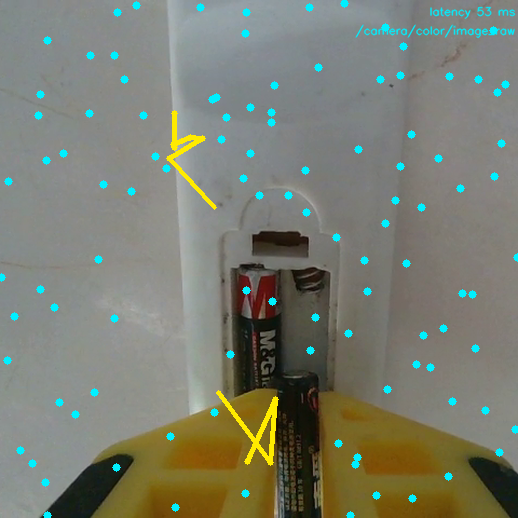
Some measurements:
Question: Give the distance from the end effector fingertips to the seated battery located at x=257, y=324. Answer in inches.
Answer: 0.8 inches

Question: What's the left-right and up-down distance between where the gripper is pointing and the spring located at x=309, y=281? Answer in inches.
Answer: right: 0.1 inches, up: 1.0 inches

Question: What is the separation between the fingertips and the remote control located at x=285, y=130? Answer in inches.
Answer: 2.4 inches

